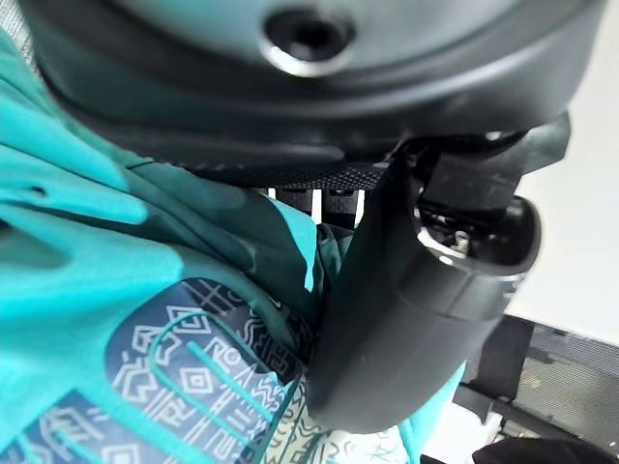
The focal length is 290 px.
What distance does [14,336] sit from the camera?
2.77 inches

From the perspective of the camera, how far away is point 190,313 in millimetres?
76

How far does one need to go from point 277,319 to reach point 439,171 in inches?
2.19

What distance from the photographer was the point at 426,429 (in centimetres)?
11.1

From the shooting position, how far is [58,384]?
0.074 metres

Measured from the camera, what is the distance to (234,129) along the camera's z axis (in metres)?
0.052

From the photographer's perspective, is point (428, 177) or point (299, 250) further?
point (299, 250)

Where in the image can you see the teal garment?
[115, 318]

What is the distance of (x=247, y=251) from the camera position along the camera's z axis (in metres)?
0.083

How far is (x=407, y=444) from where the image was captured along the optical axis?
0.102m

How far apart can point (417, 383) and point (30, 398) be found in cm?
9.6

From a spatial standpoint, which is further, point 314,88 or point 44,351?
point 44,351

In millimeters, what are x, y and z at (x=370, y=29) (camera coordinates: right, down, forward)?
(6, -29, 39)

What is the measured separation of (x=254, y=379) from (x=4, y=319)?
0.205ft

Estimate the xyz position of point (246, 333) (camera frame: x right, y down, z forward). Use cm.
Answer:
(-2.0, 2.4, 7.7)

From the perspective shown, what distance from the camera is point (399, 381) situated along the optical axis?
3.02 inches

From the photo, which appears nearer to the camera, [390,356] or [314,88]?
[314,88]
